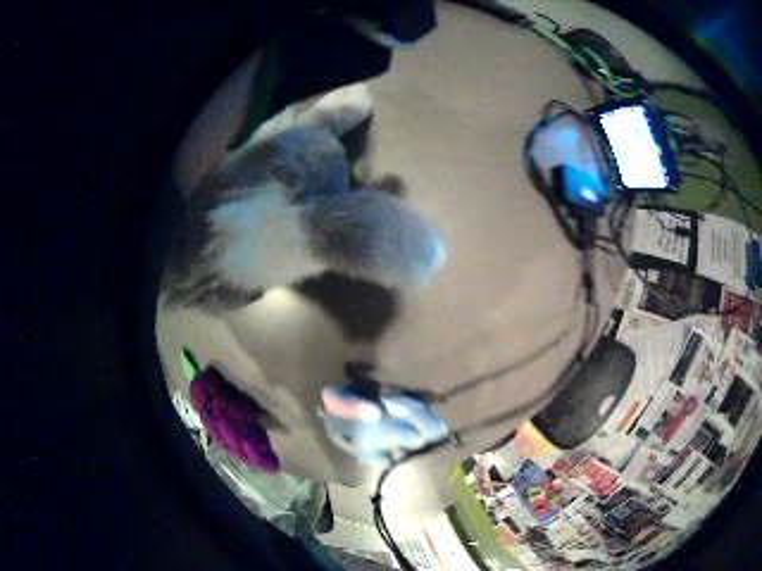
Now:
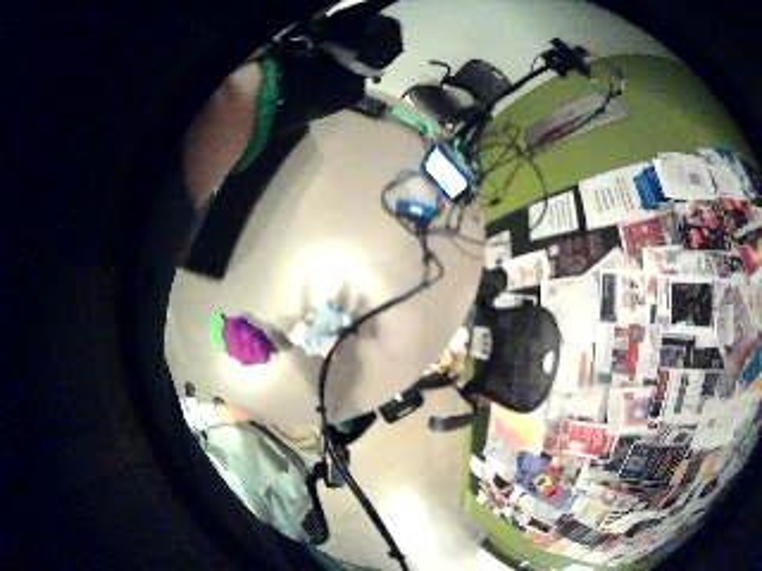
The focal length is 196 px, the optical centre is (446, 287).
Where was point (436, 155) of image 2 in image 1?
[635, 117]
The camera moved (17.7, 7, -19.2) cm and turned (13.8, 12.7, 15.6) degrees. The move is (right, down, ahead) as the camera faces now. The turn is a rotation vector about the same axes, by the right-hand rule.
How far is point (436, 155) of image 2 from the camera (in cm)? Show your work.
In image 1: (635, 117)
Lens distortion: too large to triangulate
Depth by eye ≈ 39.1 cm
